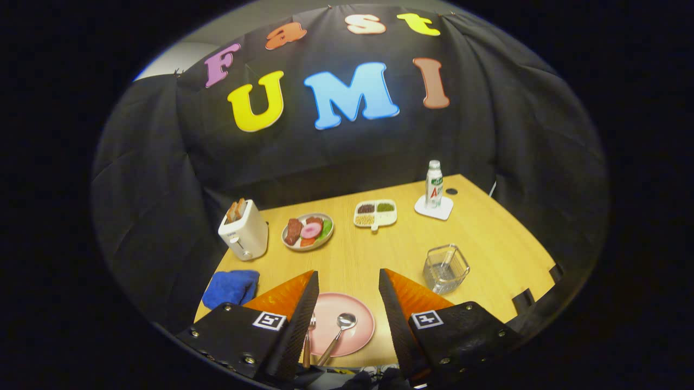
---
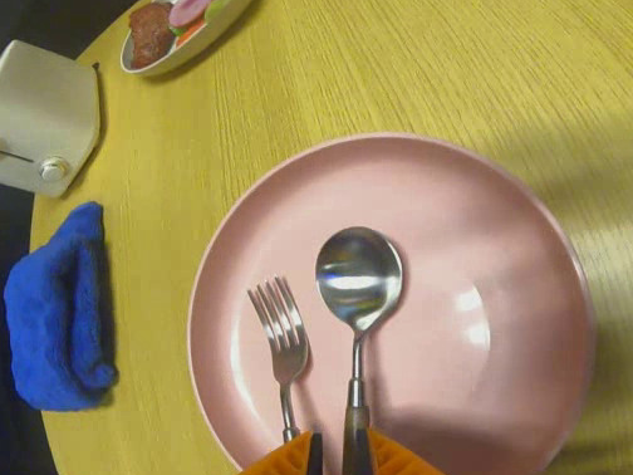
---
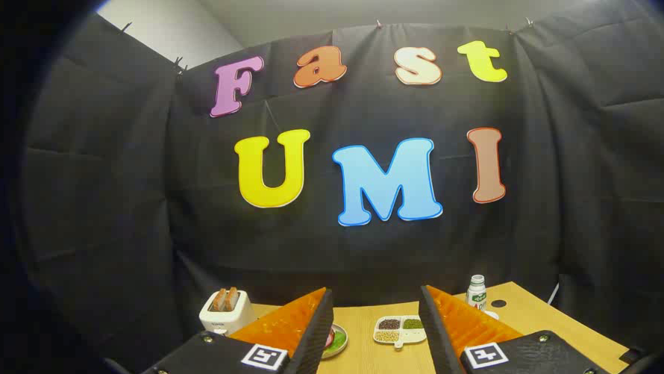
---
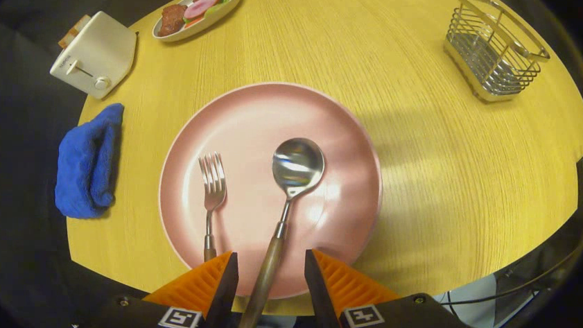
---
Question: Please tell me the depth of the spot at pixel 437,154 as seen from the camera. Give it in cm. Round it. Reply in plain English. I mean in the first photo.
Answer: About 70 cm from the camera.

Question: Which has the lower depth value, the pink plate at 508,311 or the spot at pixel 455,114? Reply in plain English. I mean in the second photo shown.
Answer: The pink plate at 508,311 is closer to the camera.

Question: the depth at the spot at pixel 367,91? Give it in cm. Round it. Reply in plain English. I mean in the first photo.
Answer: That's 54 cm.

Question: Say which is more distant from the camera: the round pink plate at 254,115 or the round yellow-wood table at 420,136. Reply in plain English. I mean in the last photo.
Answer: I think the round pink plate.

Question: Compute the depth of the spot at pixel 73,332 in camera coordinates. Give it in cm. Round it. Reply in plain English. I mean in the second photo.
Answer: 27 cm.

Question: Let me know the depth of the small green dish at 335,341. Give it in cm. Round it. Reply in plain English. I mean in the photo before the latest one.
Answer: Roughly 49 cm.

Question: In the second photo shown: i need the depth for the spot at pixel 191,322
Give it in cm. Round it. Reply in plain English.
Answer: Estimated at 21 cm.

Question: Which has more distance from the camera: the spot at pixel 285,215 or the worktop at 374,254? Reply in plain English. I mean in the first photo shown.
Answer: Farther: the spot at pixel 285,215

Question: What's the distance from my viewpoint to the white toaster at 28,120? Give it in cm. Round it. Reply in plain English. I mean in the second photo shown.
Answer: The white toaster at 28,120 sits about 30 cm away.

